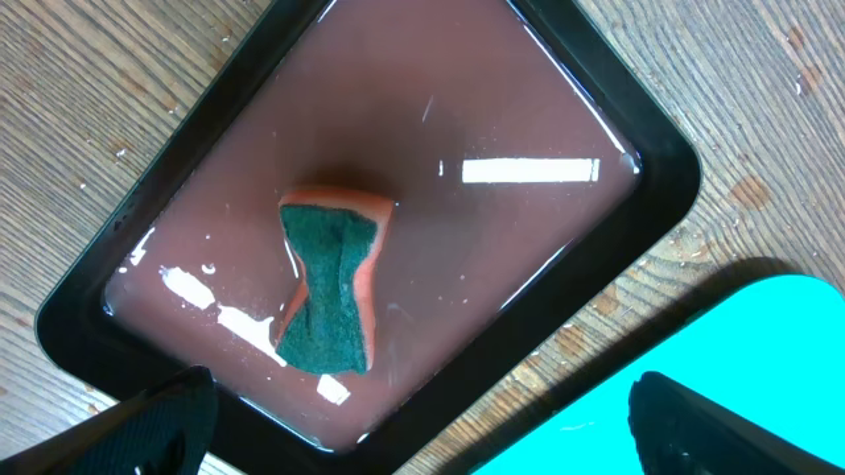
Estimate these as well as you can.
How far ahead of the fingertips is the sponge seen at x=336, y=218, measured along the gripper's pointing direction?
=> 10.7 cm
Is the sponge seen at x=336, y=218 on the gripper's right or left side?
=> left
